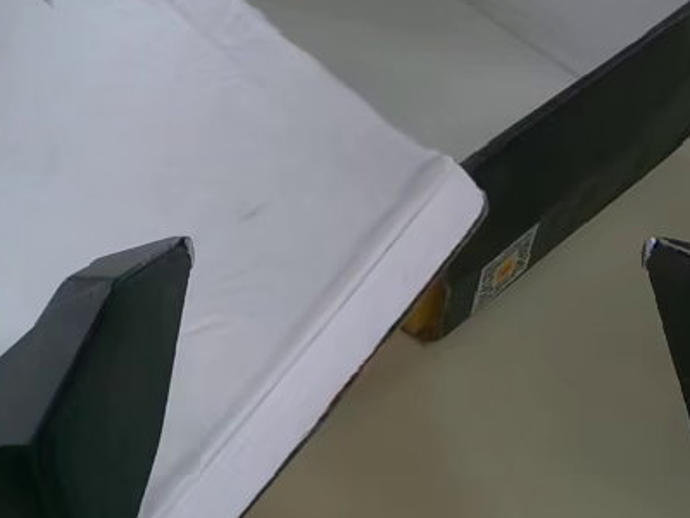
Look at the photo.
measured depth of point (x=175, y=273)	0.096 m
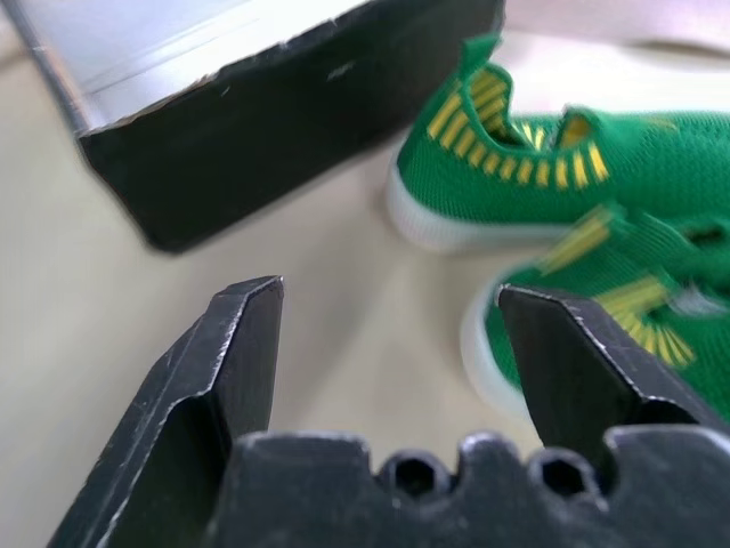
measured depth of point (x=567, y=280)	0.159 m
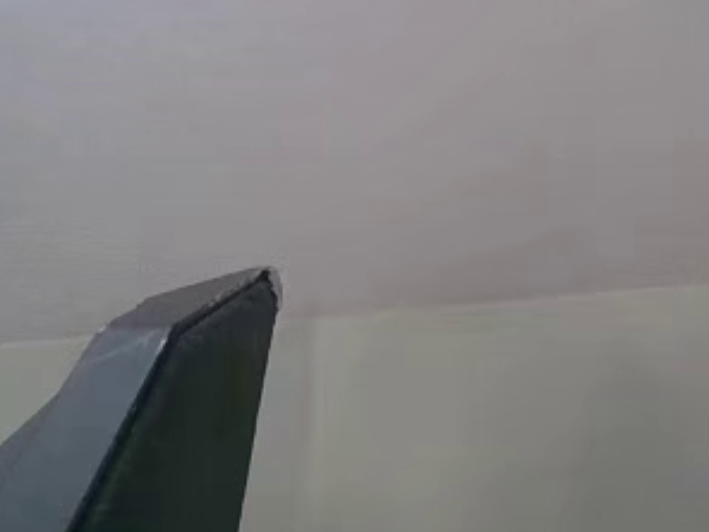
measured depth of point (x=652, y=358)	0.116 m
